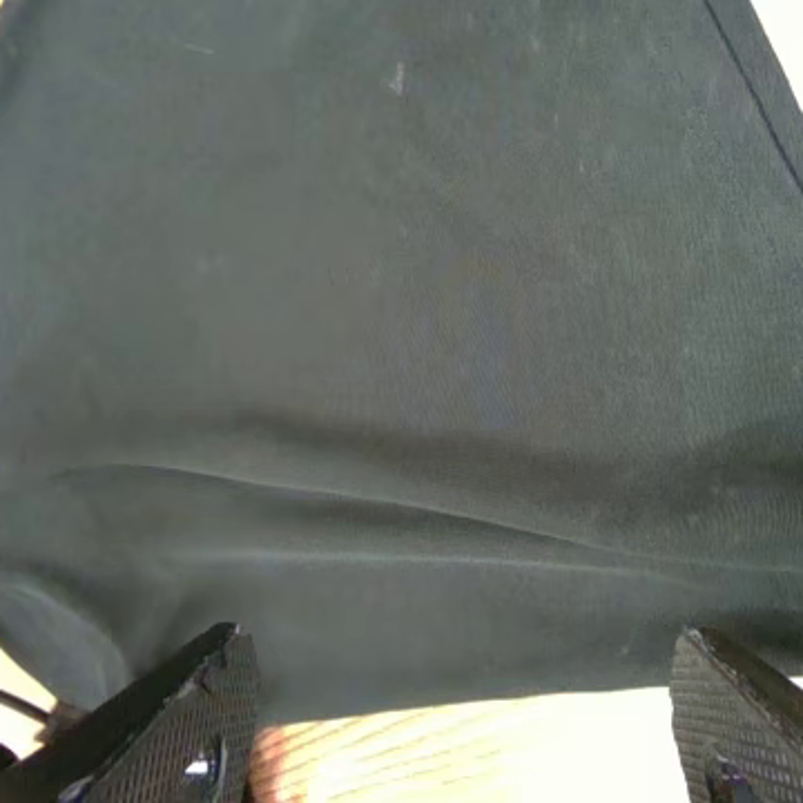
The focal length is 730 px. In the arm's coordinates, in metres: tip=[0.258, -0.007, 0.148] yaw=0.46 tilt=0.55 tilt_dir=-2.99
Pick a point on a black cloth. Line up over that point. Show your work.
Black cloth: at (411, 378)
Where the gripper would land: (717, 396)
Offset right in the picture ≈ -0.117 m
Offset up in the picture ≈ -0.010 m, ignoring height (the point only appears above the landing spot because of the viewpoint)
Picture right, in the arm's axes = (cos(yaw), sin(yaw)) = (cos(0.46), sin(0.46)) = (0.896, 0.444)
Picture up, in the arm's axes = (-sin(yaw), cos(yaw)) = (-0.444, 0.896)
Move = offset right · picture right + offset up · picture up = -0.117 · (0.896, 0.444) + (-0.010) · (-0.444, 0.896) = (-0.100, -0.061) m
Goal = tip + move = (0.258, -0.007) + (-0.100, -0.061) = (0.158, -0.068) m
Distance to move = √((-0.100)² + (-0.061)²) = 0.117 m
Already lined up (within 0.02 m)? 0.117 ≥ 0.02, so no
